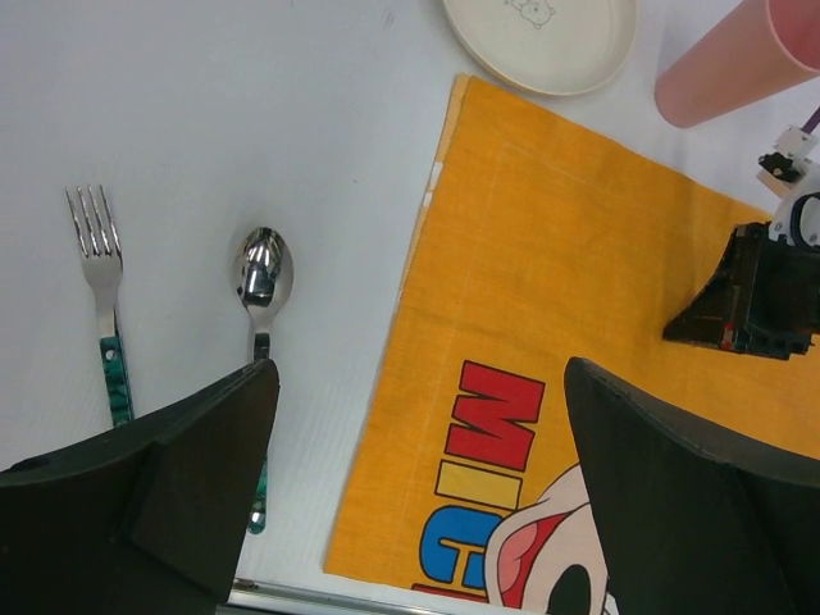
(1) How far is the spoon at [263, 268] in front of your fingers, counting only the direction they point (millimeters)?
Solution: around 163 millimeters
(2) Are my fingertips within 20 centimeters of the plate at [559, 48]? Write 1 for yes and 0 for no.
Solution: 0
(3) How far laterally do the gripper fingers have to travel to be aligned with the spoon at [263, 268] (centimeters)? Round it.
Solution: left by 11 centimeters
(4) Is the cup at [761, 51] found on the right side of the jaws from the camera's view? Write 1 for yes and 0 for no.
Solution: 1
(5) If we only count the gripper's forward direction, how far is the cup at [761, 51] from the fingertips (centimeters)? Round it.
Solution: around 32 centimeters
